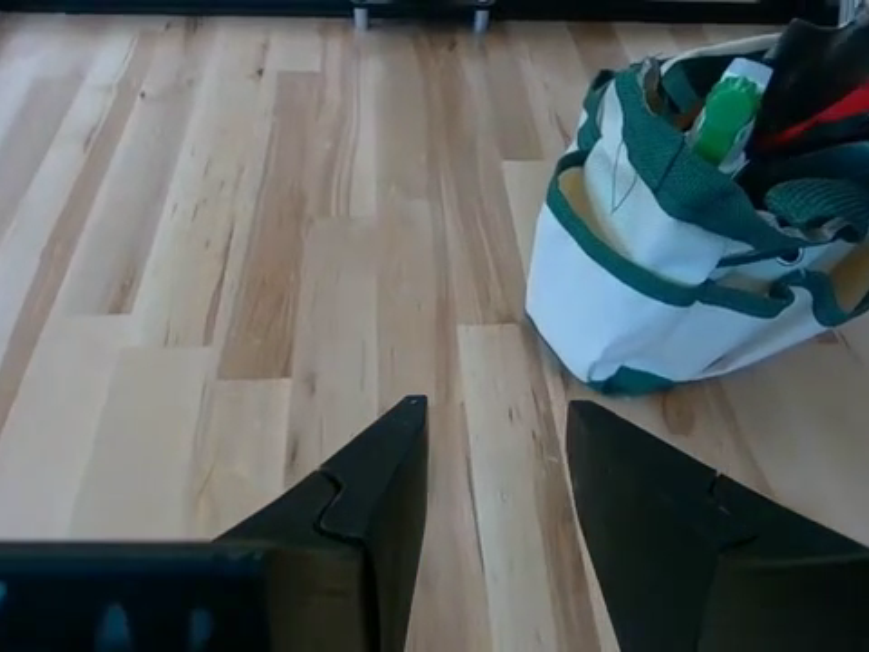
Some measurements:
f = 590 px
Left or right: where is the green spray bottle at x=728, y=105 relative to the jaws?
right

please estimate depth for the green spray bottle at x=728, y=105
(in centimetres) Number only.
17.9

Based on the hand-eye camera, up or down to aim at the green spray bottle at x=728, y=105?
up

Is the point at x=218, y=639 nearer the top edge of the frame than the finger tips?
no

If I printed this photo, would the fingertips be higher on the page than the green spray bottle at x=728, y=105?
no

